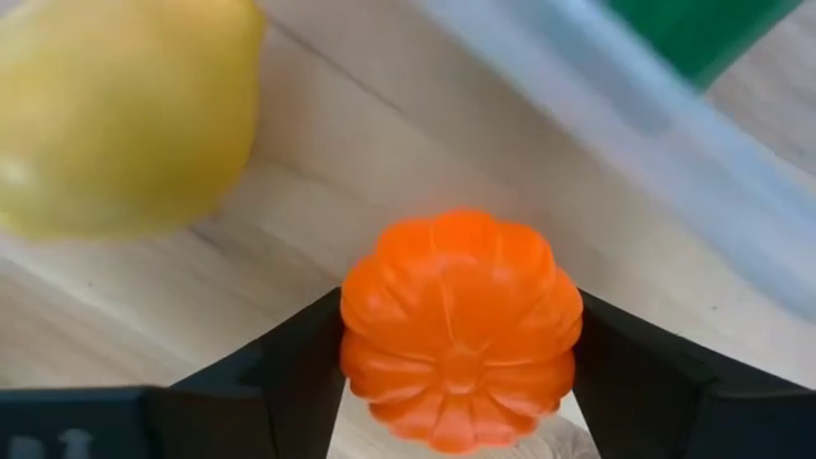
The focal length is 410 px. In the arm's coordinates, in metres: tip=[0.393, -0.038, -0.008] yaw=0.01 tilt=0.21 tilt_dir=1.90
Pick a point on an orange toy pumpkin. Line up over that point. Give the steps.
Orange toy pumpkin: at (460, 328)
Going straight down, the gripper lands at: (450, 305)
Gap right in the picture: about 0.001 m
Gap up in the picture: about 0.007 m, after correcting for the viewing angle (in raw pixels, the point is below the landing spot)
Picture right, in the arm's axes = (cos(yaw), sin(yaw)) = (cos(0.01), sin(0.01)) = (1.000, 0.010)
Picture up, in the arm's axes = (-sin(yaw), cos(yaw)) = (-0.010, 1.000)
Move = gap right * picture right + gap up * picture up = 0.001 * (1.000, 0.010) + 0.007 * (-0.010, 1.000) = (0.001, 0.007) m
Goal = tip + move = (0.393, -0.038) + (0.001, 0.007) = (0.394, -0.031) m
Length of the move = sqrt(0.001^2 + 0.007^2) = 0.007 m
Lined up to begin with (within 0.02 m)? 0.007 < 0.02, so yes
